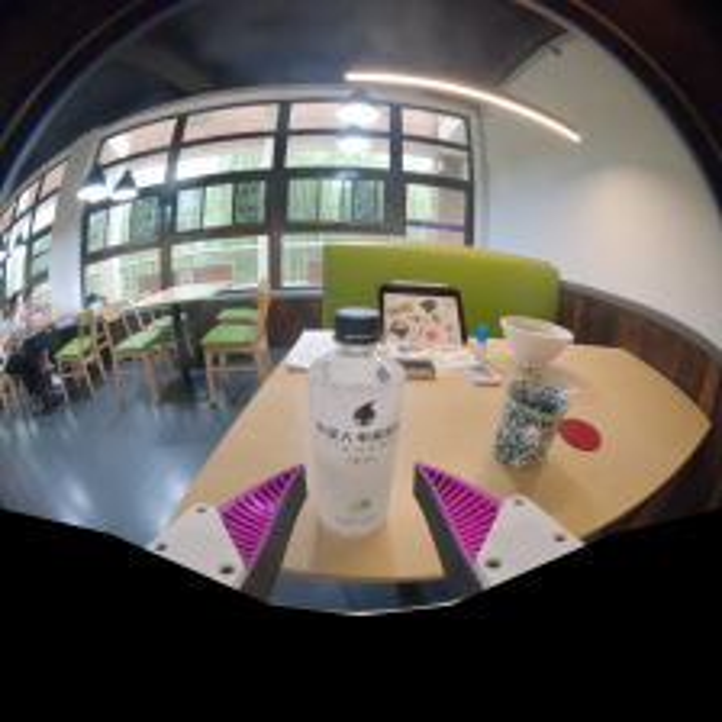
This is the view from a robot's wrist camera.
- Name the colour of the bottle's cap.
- The bottle's cap is black.
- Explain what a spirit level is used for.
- A spirit level is used to check whether a surface is perfectly horizontal or vertical.
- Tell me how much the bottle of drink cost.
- Can't tell from the photo.
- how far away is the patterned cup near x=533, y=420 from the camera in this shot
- Depth: 268 millimeters.
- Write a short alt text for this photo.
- Gripper facing a bottle on a café-style table
